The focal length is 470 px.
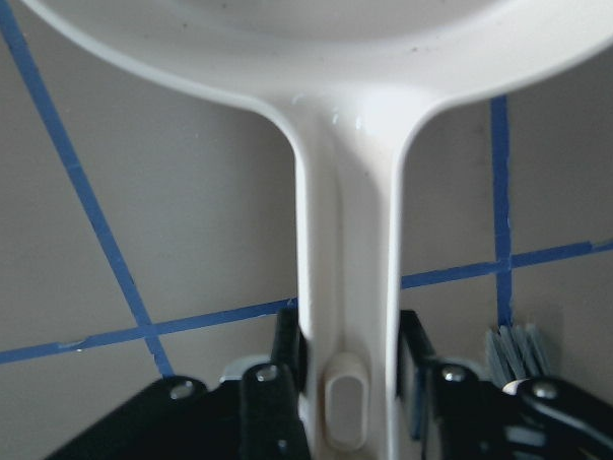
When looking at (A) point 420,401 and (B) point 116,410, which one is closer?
(B) point 116,410

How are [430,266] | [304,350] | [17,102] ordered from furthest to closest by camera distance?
[430,266]
[17,102]
[304,350]

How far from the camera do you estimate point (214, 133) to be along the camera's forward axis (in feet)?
0.83

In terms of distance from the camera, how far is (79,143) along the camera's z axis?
0.834 feet

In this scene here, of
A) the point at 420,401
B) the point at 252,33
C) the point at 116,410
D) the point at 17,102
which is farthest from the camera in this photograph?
the point at 17,102

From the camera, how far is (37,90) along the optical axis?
242 mm

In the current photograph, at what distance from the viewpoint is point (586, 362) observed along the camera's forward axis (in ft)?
1.05

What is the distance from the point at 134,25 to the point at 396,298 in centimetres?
12.3

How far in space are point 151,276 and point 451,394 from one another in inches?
9.02

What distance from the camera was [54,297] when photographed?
295 mm

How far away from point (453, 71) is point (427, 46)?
2.2 cm

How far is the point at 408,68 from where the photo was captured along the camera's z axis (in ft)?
0.54

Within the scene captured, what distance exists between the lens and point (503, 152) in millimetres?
264

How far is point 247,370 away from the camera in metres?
0.11

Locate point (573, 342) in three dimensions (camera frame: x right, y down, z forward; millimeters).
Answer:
(180, 76, 314)

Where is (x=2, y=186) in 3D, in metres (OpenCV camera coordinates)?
(-0.171, -0.025, 0.264)

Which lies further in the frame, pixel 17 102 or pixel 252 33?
pixel 17 102

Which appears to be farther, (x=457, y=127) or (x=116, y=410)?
(x=457, y=127)

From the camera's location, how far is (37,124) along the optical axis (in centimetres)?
24.9

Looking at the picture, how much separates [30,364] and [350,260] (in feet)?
0.89

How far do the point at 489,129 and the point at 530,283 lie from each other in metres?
0.11

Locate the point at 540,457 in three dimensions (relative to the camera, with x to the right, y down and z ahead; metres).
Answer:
(0.048, 0.047, 0.097)

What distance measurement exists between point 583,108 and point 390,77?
15.8 centimetres
